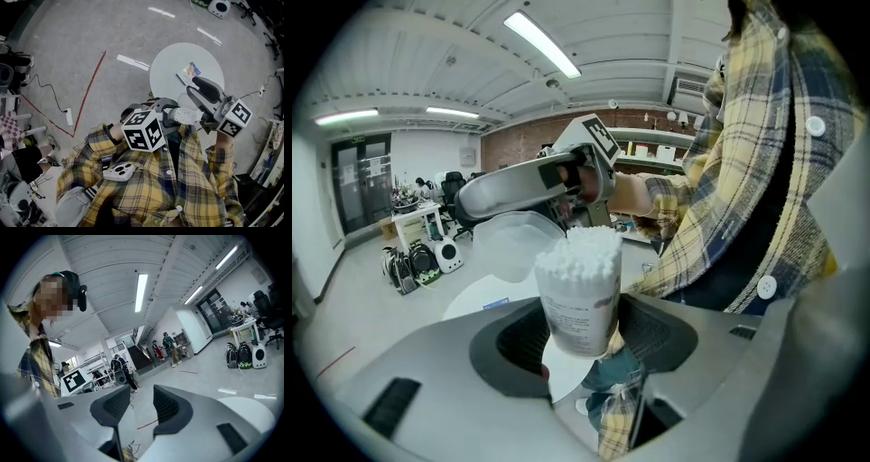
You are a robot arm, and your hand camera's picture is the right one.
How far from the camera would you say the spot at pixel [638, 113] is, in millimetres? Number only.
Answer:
2054
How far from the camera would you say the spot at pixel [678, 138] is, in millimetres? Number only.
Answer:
1502
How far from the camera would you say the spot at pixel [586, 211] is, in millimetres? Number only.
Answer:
154
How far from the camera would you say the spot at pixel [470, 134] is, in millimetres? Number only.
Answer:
3352
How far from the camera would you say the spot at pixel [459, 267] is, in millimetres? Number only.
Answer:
1314
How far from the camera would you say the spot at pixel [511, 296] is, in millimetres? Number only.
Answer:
419
